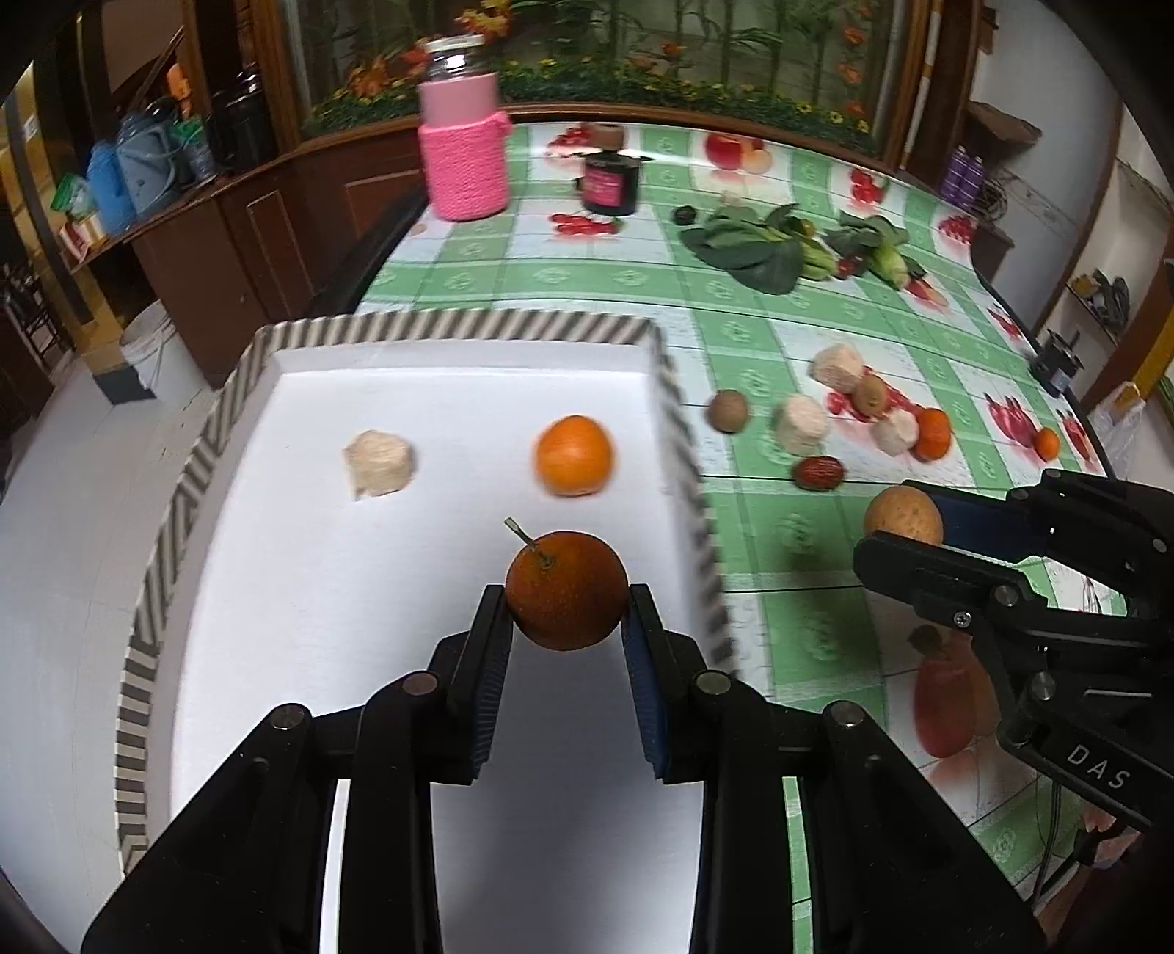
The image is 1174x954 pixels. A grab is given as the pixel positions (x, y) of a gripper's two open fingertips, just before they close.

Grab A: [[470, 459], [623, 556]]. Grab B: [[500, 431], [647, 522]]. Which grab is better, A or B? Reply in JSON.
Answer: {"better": "B", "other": "slips"}

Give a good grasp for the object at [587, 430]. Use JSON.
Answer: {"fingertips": [[495, 460], [649, 477]]}

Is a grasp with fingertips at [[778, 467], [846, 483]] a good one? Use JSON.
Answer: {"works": true}

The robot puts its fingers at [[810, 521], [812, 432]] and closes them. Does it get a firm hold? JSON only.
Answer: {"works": false, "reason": "blocked"}

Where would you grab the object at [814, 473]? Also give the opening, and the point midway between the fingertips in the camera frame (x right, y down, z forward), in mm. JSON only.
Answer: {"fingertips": [[756, 479], [864, 484]], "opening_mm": 71, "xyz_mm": [127, 0, 205]}

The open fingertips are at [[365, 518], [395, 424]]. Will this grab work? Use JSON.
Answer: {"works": true}

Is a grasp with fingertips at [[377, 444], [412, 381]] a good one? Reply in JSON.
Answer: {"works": false, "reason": "finger_hits_object"}

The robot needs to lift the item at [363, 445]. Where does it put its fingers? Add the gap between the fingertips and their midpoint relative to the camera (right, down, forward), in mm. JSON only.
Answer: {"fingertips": [[369, 511], [396, 431]], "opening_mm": 45, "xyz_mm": [-83, -6, 195]}

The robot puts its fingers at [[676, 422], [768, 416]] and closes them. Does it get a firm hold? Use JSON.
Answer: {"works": false, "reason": "blocked"}

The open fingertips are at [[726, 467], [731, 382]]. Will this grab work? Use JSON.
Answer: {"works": true}

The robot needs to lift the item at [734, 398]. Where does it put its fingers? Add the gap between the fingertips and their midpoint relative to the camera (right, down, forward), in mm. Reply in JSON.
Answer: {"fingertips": [[714, 382], [736, 462]], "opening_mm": 56, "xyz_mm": [83, -32, 224]}

